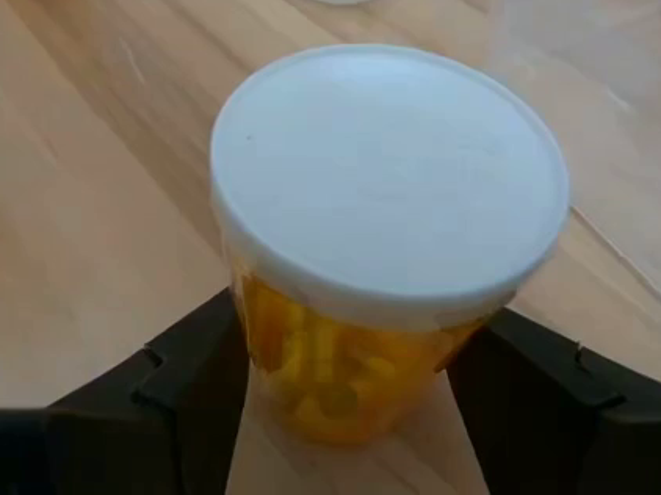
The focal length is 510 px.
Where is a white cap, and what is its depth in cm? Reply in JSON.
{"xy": [389, 163], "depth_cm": 6.4}
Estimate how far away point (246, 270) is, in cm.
6.4
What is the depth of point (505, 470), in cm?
7.9
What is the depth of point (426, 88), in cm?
7.3
